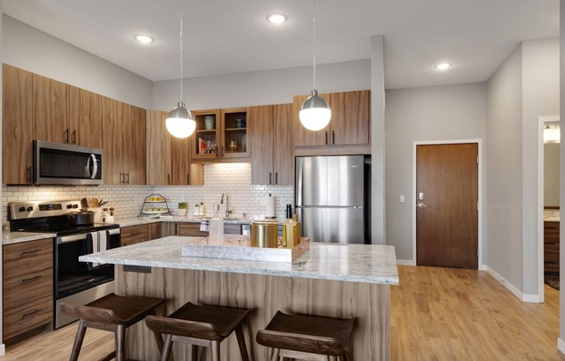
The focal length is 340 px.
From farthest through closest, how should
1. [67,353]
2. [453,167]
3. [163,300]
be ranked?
1. [453,167]
2. [67,353]
3. [163,300]

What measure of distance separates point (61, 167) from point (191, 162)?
5.37 ft

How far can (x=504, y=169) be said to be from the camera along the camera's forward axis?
4404 millimetres

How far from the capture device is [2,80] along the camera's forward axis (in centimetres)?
288

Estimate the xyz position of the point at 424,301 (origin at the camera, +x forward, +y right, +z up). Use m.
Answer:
(3.87, 1.64, -1.39)

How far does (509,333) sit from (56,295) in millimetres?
4139

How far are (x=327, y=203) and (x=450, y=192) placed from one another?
2.70 metres

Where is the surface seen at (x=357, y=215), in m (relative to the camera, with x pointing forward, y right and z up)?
(3.79, 0.84, -0.39)

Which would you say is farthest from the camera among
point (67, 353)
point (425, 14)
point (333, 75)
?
point (333, 75)

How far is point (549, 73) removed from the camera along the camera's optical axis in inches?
147

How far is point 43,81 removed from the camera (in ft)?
11.0

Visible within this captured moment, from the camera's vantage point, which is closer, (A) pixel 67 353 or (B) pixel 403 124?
(A) pixel 67 353

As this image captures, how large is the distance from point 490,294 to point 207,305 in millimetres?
3680

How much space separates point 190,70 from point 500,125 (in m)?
4.34

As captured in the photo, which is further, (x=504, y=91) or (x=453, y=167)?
(x=453, y=167)

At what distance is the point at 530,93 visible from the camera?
3748 millimetres

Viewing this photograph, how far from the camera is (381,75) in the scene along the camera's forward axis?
147 inches

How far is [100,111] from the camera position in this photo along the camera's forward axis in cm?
406

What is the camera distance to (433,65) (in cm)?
461

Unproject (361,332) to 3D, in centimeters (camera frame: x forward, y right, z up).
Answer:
(186, 43, -84)

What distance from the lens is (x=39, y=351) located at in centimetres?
278

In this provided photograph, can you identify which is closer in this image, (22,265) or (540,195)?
(22,265)

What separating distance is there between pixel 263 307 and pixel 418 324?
6.40 feet
